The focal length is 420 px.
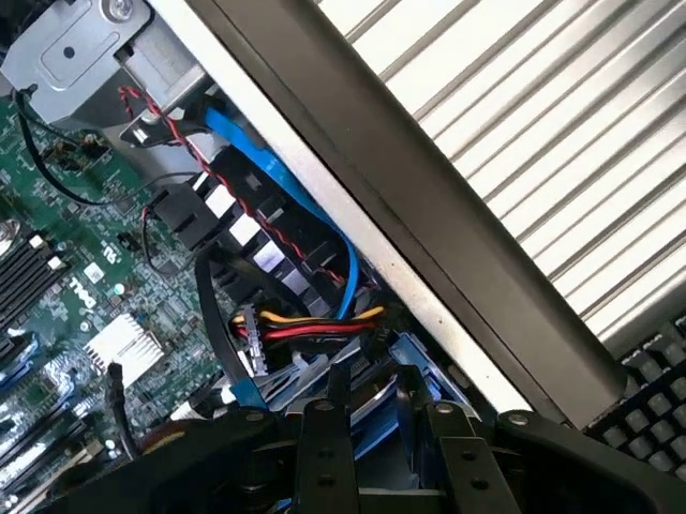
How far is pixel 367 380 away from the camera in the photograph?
0.18 meters

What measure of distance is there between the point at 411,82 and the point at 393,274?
220 mm

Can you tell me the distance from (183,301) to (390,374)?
20.0 centimetres

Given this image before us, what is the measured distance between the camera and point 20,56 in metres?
0.23

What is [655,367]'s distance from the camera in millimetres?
294

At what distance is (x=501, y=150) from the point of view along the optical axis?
32.5 cm

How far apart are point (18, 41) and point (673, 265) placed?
1.521 ft

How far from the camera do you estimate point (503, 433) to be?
101 millimetres

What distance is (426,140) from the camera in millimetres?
160

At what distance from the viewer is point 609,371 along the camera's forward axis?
0.16m

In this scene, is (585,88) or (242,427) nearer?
(242,427)

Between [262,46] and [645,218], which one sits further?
[645,218]

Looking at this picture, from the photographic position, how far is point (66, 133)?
31.5cm

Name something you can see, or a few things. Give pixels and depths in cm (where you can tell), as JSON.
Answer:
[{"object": "keyboard", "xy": [654, 395], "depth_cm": 29.6}, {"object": "disk", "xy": [370, 397], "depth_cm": 18.4}, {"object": "blue cable", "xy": [281, 180]}]

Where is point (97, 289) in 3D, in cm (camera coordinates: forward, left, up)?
(32.4, 19.0, -2.2)

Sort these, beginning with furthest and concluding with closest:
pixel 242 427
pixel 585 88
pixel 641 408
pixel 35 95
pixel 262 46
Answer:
pixel 585 88 > pixel 641 408 > pixel 35 95 > pixel 262 46 > pixel 242 427

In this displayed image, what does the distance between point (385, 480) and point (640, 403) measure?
0.690 ft

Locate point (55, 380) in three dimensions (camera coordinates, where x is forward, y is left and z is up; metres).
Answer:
(0.331, 0.228, -0.095)
